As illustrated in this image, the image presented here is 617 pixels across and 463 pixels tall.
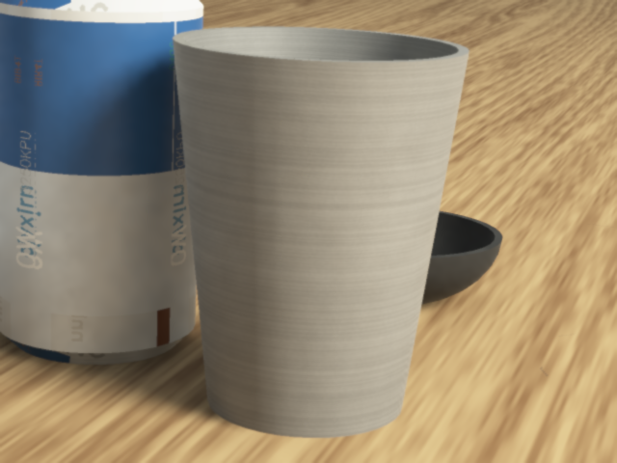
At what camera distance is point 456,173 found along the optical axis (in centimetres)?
79.8

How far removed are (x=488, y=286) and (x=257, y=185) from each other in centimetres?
20.9

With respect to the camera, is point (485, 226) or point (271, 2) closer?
point (485, 226)

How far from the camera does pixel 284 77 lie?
1.222ft

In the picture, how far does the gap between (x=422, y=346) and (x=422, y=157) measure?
0.392ft

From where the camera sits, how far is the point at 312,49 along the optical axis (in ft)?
1.481

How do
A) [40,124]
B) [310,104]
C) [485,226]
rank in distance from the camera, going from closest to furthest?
1. [310,104]
2. [40,124]
3. [485,226]

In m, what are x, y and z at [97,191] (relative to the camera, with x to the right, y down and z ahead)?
(-0.066, -0.013, 0.442)

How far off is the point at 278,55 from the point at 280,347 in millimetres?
102

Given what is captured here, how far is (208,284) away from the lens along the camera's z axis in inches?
16.15

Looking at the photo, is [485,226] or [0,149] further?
[485,226]

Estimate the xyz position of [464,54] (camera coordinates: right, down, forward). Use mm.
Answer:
(44, -50, 398)

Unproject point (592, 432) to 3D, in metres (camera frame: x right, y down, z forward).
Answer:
(0.085, 0.060, 0.423)

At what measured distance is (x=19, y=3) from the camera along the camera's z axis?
43.6 centimetres

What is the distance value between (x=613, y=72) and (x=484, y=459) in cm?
93.1

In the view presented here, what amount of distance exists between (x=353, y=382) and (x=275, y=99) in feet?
0.285

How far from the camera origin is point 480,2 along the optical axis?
2002 mm

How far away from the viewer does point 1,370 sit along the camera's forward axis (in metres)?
0.453

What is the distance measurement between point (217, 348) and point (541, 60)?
0.987 meters

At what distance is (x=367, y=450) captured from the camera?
0.402 m

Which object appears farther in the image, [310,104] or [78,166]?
[78,166]

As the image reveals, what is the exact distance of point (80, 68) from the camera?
17.03 inches

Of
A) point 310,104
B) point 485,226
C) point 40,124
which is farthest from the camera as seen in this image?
point 485,226
